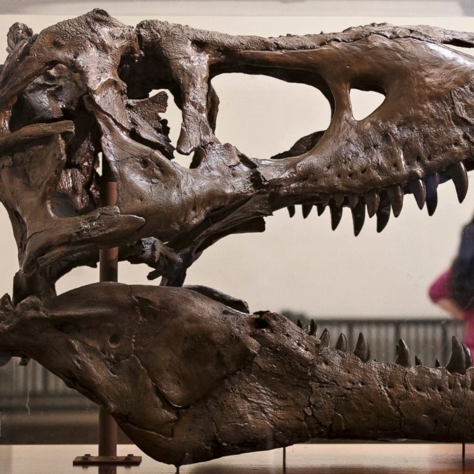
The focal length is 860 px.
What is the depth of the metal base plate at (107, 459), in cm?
265.8
